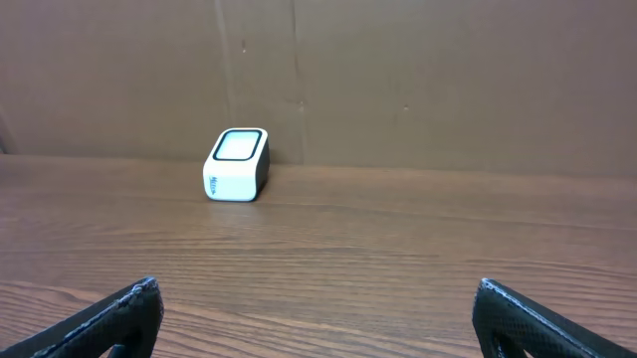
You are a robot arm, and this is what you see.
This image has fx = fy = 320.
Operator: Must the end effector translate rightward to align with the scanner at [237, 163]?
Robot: no
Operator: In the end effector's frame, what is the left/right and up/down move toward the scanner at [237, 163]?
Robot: left by 0.129 meters, then down by 0.123 meters
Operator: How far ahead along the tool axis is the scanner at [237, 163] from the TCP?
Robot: 0.409 meters
